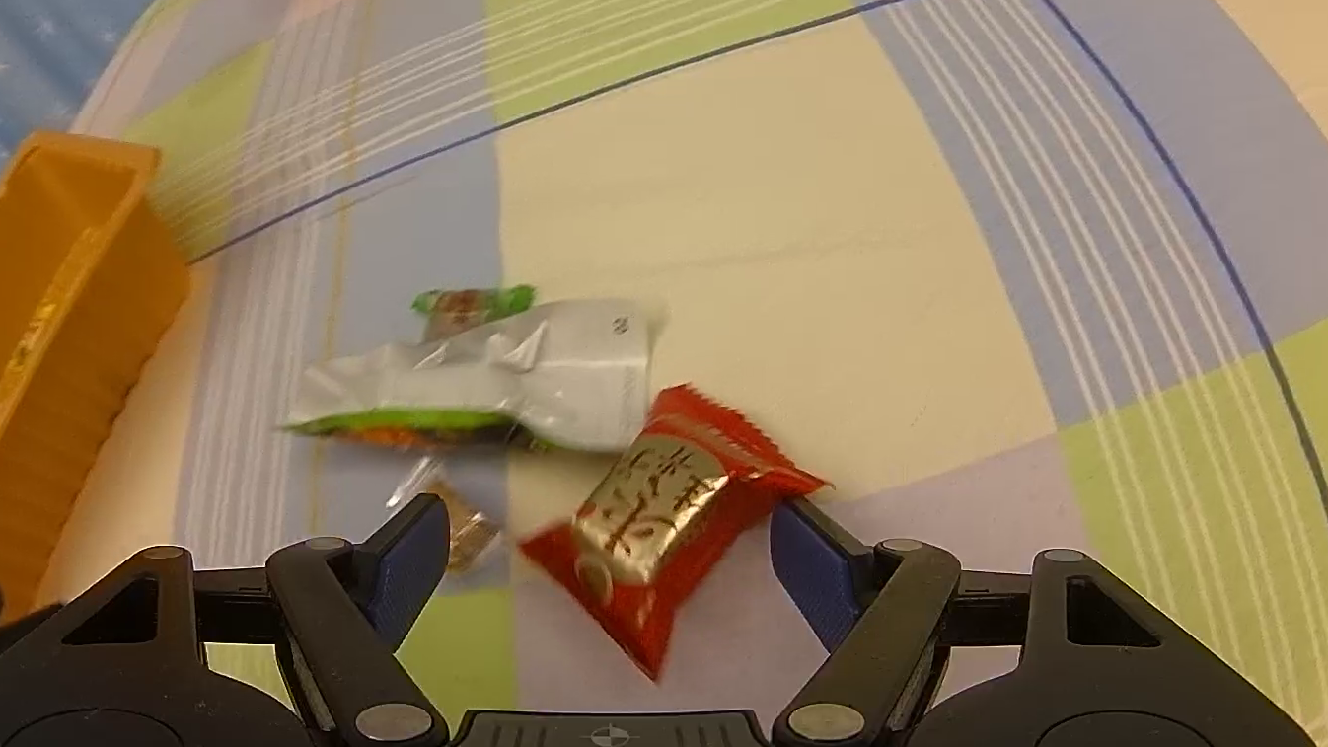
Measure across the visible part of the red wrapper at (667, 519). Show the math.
Actual size ≈ 6.0 cm
Edges: (589, 611), (751, 424)
Size in pixels = √((751 - 589)² + (611 - 424)²) = 247 px
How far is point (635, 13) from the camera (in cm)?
29.0
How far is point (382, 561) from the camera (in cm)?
9.9
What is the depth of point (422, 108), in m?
0.307
